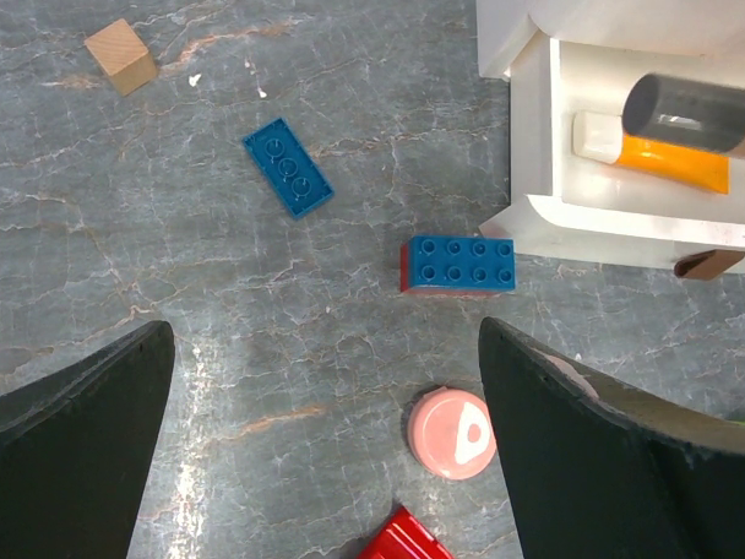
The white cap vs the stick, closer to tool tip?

the stick

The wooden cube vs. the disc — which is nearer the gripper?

the disc

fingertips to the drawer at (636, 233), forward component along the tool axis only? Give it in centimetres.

~12.0 centimetres

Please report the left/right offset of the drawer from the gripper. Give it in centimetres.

17.4 centimetres right

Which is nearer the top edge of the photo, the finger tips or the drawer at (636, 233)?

the drawer at (636, 233)

